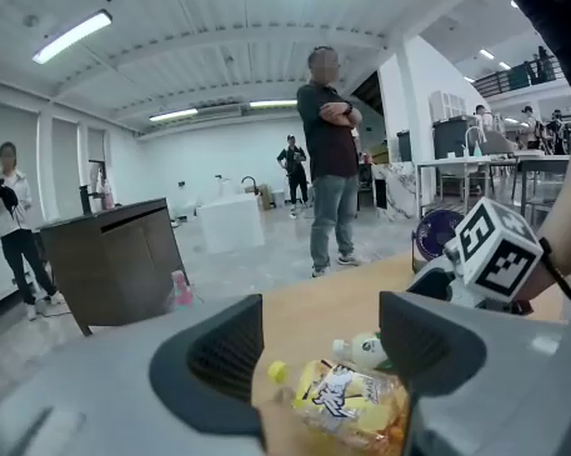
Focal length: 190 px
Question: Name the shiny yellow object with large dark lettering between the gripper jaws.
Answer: It is a bag of snacks.

Question: What's the straight distance from the person @ column 330, row 180 over to the point at column 432, row 131? Measure in feet. Digits only.
Answer: 6.0

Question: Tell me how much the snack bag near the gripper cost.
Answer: I can't tell what the snack bag cost from this photo.

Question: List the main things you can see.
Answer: There are gripper jaws, a yellow snack bag, small bottles, a wooden-coloured tabletop, a cube with black-and-white markers, a small fan, a dark cabinet, a white counter and several people.

